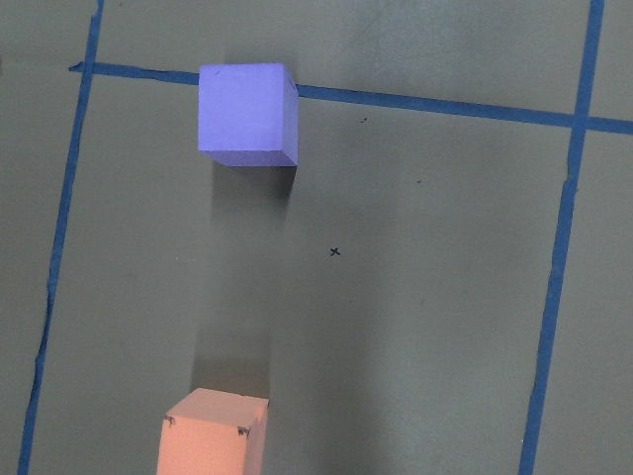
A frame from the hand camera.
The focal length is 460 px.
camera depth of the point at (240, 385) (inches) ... 14.5
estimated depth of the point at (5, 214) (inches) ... 15.7
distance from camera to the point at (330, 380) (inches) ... 14.2
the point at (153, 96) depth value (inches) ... 15.2
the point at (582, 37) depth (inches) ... 13.5
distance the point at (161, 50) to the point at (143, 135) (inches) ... 2.9
